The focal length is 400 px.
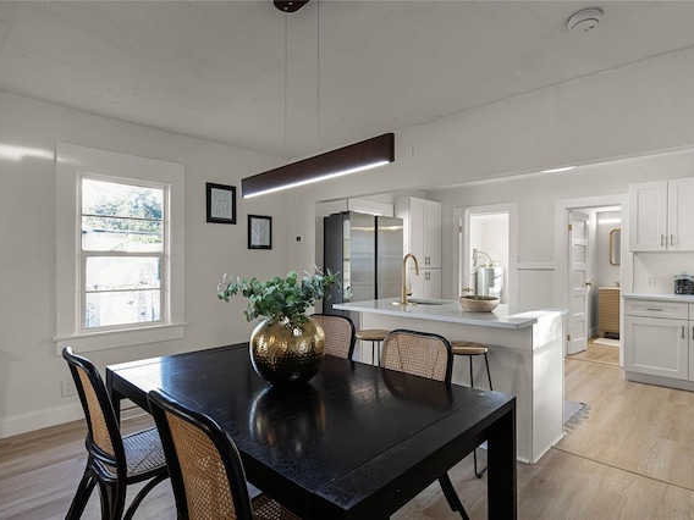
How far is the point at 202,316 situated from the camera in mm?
3986

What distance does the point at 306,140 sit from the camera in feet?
13.0

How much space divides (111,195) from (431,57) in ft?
9.19

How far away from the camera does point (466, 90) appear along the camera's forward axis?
277 centimetres

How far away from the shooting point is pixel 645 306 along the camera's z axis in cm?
403

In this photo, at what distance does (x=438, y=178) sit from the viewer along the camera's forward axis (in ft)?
10.8

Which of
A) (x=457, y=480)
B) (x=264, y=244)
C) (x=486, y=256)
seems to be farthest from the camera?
(x=486, y=256)

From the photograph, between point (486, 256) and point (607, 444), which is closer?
point (607, 444)

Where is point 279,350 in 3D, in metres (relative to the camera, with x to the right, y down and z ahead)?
(-0.27, 0.36, 1.61)

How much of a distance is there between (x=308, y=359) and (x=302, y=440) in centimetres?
47

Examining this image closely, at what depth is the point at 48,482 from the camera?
239 cm

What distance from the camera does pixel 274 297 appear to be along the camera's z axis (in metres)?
1.64

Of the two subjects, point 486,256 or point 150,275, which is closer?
point 150,275

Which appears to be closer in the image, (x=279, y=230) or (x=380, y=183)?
(x=380, y=183)

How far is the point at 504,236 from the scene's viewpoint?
7.83 metres

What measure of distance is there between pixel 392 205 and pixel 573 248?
2.41 metres

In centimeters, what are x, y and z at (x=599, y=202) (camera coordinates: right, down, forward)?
(300, -69, 468)

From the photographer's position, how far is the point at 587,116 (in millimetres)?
2505

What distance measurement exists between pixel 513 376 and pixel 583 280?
3603 mm

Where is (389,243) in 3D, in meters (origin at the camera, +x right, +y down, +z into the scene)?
(0.52, -0.20, 4.90)

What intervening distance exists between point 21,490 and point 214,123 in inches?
110

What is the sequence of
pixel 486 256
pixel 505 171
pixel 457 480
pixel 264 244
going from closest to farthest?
1. pixel 457 480
2. pixel 505 171
3. pixel 264 244
4. pixel 486 256

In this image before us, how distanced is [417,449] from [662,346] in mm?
4071
